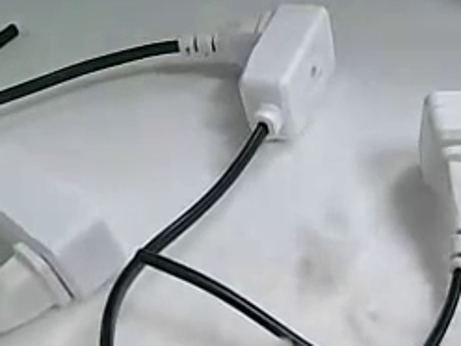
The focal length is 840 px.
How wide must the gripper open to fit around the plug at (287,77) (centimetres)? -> 2.7 cm
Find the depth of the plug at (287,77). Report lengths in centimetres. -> 25.2 cm
